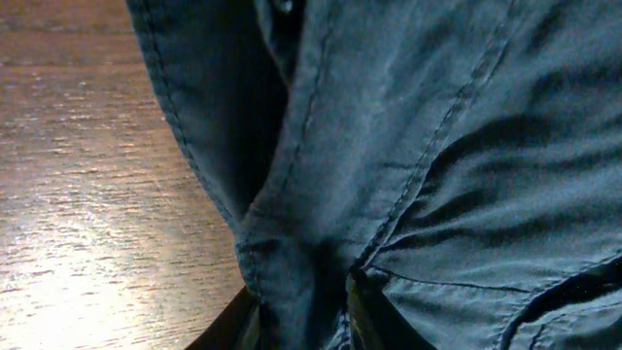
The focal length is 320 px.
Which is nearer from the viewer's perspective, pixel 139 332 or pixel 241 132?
pixel 241 132

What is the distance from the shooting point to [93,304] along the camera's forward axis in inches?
3.45

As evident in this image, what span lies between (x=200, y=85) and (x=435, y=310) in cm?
10.6

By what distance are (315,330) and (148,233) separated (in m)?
0.057

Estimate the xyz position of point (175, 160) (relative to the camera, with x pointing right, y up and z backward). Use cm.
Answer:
(-3.2, 0.4, -7.4)

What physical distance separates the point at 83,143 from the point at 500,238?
0.119 m

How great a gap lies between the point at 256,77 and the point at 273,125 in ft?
0.037

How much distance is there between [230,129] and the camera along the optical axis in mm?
71

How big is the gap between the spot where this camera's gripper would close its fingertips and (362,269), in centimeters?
1.8

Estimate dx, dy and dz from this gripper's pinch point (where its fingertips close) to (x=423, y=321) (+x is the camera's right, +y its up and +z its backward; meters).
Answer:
(0.041, -0.019, -0.018)

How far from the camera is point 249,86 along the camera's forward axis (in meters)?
0.067

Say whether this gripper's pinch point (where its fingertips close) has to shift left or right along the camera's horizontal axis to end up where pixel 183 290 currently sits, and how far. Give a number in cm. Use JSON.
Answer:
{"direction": "left", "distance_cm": 3.7}

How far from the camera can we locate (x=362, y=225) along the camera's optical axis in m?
0.089

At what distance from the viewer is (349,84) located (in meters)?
0.069

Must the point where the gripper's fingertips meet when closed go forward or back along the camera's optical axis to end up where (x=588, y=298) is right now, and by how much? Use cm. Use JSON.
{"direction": "forward", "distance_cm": 2.8}

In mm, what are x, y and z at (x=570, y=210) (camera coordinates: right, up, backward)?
(85, -11, -103)

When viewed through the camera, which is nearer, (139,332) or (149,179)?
(149,179)

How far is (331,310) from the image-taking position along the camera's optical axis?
99 mm

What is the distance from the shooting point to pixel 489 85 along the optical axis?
0.080 m

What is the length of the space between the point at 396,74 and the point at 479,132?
33mm

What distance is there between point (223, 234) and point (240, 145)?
1.09 inches

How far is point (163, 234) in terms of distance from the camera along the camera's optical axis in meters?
0.082

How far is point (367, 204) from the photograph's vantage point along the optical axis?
8.7 centimetres

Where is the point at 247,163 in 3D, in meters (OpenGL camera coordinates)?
(-0.015, 0.003, -0.075)

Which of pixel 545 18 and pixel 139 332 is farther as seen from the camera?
pixel 139 332
